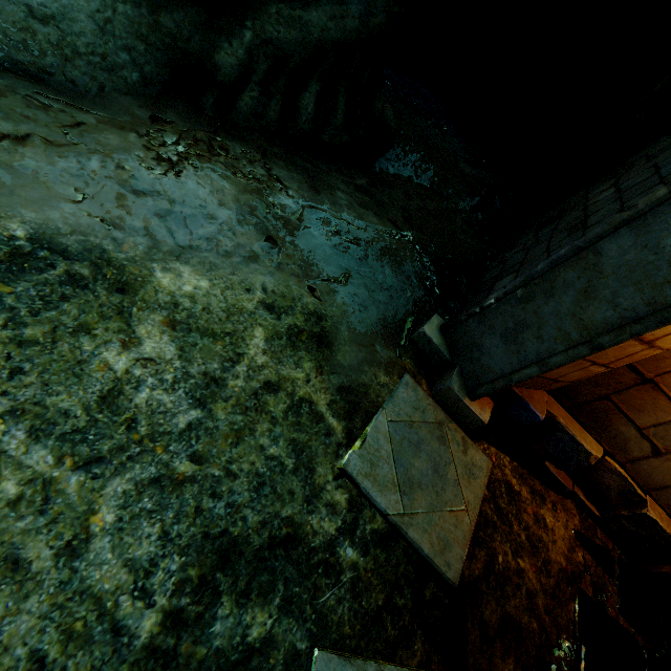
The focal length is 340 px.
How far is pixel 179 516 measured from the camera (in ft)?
5.59

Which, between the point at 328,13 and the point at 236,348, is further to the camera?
the point at 328,13

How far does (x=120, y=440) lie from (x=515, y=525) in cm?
304

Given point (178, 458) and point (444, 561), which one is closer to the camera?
point (178, 458)

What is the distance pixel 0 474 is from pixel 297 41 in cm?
424

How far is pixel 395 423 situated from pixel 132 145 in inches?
118

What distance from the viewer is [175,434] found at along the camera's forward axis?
1855 millimetres

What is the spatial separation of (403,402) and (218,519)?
1.61 m

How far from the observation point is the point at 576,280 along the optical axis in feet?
7.90

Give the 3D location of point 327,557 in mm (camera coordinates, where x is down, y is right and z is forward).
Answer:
(1301, -46, 1968)

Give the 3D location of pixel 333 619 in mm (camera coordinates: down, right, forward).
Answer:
(1566, -9, 1853)

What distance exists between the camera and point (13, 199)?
2.02 meters

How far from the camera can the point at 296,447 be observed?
85.2 inches

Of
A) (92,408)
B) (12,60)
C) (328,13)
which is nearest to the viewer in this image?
(92,408)

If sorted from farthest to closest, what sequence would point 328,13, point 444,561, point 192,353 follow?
point 328,13 > point 444,561 > point 192,353

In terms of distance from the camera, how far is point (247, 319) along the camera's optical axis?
2.43 m

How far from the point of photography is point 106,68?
2.72 m

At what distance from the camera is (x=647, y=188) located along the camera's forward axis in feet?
10.7

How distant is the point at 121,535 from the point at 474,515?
235 centimetres

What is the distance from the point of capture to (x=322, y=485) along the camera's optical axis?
7.01 ft

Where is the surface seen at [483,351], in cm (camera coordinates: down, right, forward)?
(14, 128, 290)

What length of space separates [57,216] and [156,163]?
85cm

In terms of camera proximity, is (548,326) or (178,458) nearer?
(178,458)
